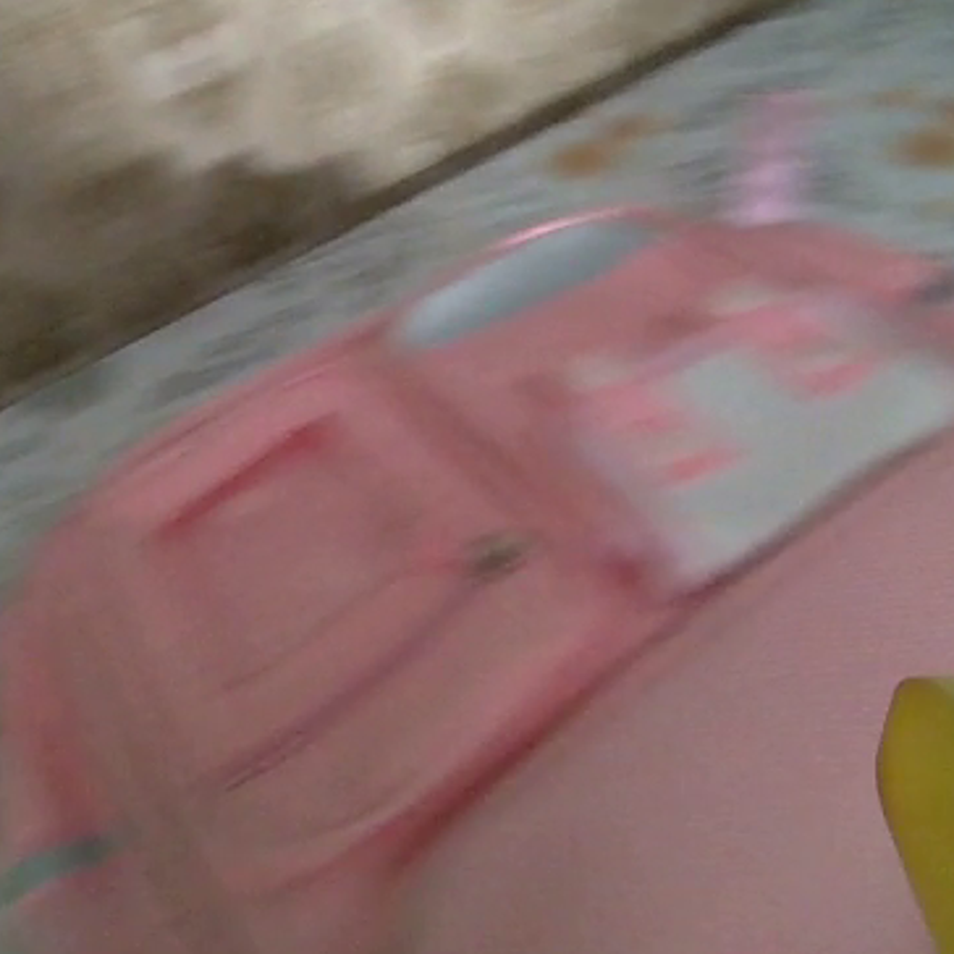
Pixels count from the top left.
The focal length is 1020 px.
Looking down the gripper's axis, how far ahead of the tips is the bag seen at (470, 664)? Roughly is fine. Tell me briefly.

Around 5 inches to go.

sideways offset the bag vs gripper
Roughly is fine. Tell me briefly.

My estimate is 1 inch to the right.

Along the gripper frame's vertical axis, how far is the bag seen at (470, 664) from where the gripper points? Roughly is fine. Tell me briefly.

The gripper should go 4 inches down.

